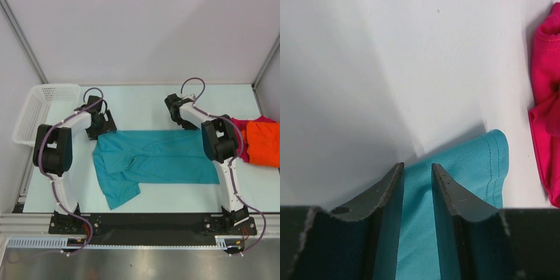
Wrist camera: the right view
Weighing the teal cloth at x=474, y=169 against point x=389, y=63 for camera distance, the nearer is point x=389, y=63.
Judging by eye, point x=420, y=248 is 17 centimetres from the camera.
Depth-wise, of point x=433, y=129 and point x=336, y=37, the nearer is point x=336, y=37.
Looking through the camera, point x=319, y=71 is about 11 centimetres away.
When point x=401, y=37 and point x=540, y=112 are compared by camera distance, the farther is point x=540, y=112.
The teal cloth at x=474, y=169 and point x=336, y=37 are 13 centimetres apart.
